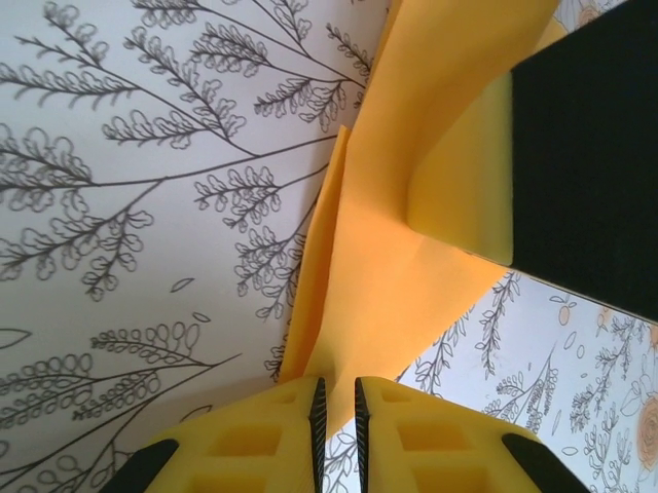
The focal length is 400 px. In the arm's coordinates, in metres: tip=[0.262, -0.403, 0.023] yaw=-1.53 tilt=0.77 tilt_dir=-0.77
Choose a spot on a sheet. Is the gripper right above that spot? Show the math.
Sheet: at (375, 257)
Spot straight below the gripper: (328, 388)
Gap right in the picture ≈ 0.012 m
Gap up in the picture ≈ 0.033 m
Picture right, in the arm's axes = (cos(yaw), sin(yaw)) = (cos(-1.53), sin(-1.53)) = (0.041, -0.999)
Picture up, in the arm's axes = (-sin(yaw), cos(yaw)) = (0.999, 0.041)
Move = gap right * picture right + gap up * picture up = 0.012 * (0.041, -0.999) + 0.033 * (0.999, 0.041) = (0.033, -0.011) m
Goal = tip + move = (0.262, -0.403) + (0.033, -0.011) = (0.295, -0.414) m
Length of the move = sqrt(0.033^2 + (-0.011)^2) = 0.035 m
Lined up (within 0.02 m)? 0.035 >= 0.02, so no
